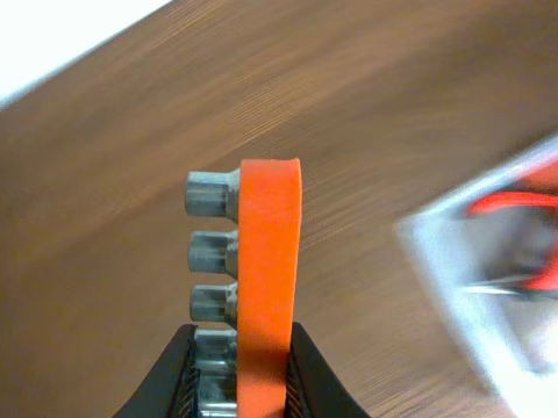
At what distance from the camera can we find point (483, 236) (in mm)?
314

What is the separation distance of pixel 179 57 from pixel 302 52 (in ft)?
0.353

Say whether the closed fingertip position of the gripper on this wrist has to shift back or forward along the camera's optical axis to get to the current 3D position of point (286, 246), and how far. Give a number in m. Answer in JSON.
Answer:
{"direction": "back", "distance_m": 0.023}

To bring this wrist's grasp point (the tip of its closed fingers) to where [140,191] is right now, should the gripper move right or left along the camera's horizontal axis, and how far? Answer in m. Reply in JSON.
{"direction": "left", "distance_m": 0.112}

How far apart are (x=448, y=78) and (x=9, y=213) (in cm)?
39.9

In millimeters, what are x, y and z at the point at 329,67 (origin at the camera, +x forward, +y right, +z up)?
(323, 42, 119)

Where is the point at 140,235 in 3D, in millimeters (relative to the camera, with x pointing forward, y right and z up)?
(319, -121, -23)

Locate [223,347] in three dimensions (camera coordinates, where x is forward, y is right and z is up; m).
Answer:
(0.084, -0.013, -0.031)

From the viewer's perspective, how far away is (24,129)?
32.6 centimetres

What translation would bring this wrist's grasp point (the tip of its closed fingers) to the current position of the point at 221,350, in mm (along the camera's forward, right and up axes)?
(-11, -3, 2)

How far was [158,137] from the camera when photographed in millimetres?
323

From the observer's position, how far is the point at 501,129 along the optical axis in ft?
1.043

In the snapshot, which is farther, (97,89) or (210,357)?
(97,89)

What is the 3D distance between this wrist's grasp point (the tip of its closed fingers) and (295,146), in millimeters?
243

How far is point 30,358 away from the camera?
0.315 m

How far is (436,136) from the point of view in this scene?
0.319 meters

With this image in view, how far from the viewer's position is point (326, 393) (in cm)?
6.1

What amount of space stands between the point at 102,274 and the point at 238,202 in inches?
11.59

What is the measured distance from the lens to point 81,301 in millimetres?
317

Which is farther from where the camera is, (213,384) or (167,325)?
(167,325)

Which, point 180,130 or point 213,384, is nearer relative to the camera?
point 213,384

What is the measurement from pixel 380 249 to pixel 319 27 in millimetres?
194

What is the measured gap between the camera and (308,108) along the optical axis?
322mm

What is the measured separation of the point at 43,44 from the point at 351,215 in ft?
0.967

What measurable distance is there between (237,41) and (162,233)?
0.180 m
